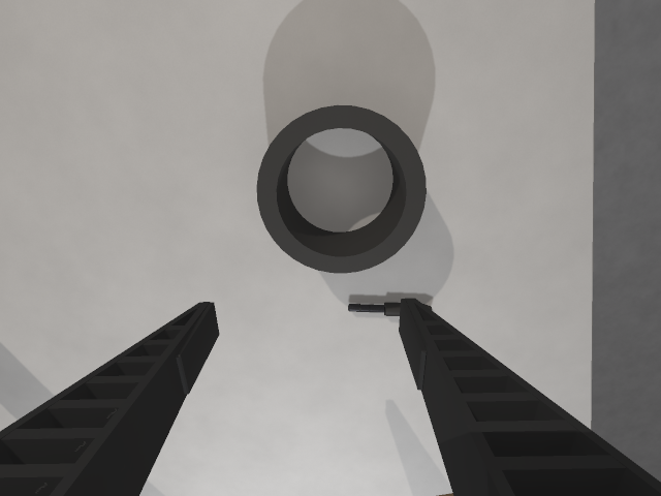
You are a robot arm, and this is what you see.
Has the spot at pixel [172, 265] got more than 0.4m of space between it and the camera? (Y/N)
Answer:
N
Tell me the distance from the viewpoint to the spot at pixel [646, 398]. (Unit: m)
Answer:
1.301
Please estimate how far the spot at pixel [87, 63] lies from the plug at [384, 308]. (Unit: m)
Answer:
0.267
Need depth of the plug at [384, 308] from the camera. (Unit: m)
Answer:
0.266
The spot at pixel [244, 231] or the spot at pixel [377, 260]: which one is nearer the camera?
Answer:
spot at pixel [377, 260]
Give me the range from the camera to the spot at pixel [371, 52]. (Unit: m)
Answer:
0.207
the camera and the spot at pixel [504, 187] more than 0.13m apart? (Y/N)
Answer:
Y
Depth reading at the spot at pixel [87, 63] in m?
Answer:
0.212
